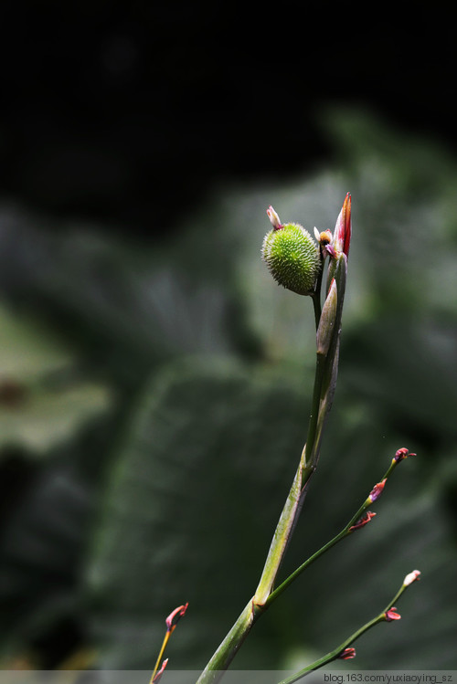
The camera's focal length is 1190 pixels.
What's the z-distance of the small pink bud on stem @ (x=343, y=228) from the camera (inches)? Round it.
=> About 18 inches.
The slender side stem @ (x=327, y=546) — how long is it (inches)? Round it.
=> About 3 inches.
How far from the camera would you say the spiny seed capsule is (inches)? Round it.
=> About 18 inches.
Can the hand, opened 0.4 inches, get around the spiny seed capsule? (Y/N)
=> N.
